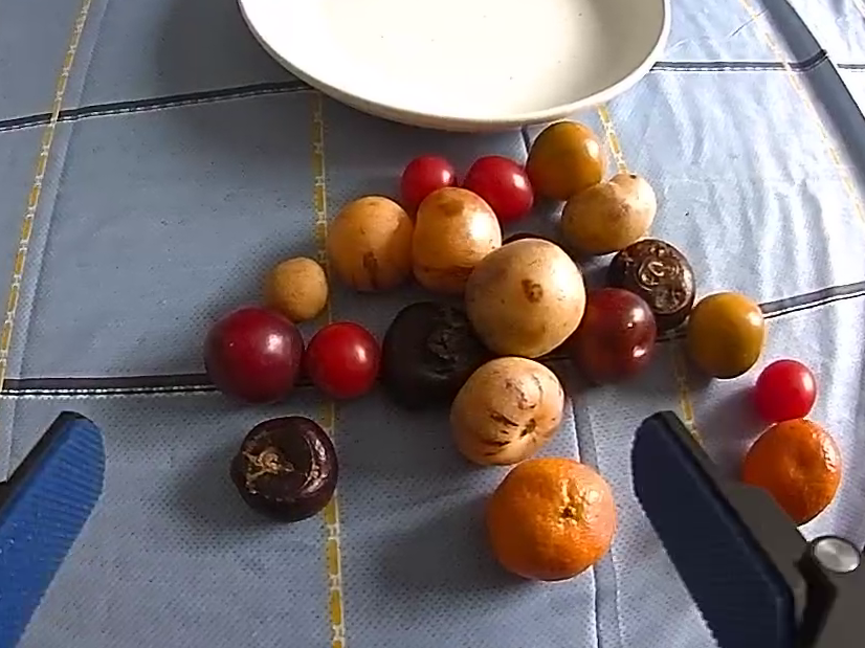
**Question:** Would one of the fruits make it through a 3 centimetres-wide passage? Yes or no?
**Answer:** No.

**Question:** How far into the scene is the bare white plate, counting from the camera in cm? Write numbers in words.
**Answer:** Thirty-four centimetres.

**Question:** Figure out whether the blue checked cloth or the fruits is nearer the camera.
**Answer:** The fruits.

